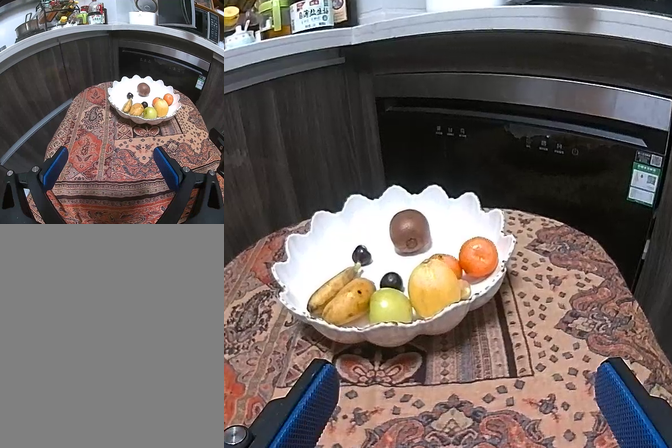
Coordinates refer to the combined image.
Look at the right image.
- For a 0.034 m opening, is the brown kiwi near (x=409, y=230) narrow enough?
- No.
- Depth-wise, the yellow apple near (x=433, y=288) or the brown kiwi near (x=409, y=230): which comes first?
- The yellow apple.
